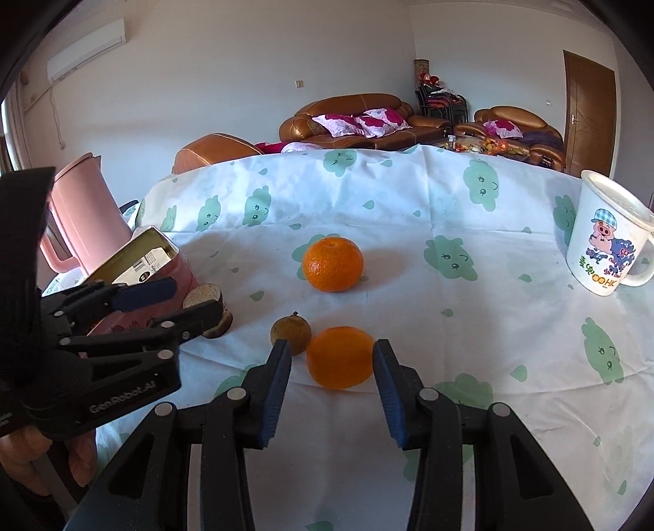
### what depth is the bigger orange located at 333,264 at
179 millimetres.

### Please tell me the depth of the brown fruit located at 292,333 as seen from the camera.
149 millimetres.

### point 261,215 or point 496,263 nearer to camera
Point 496,263.

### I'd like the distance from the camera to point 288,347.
107 millimetres.

